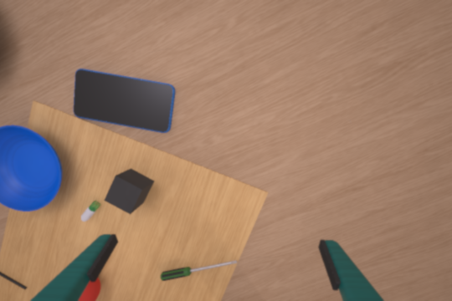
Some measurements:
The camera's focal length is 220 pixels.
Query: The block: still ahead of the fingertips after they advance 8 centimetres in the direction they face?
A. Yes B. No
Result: A
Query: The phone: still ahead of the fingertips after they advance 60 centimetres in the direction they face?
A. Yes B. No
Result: B
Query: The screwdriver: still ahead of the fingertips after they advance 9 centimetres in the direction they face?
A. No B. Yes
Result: B
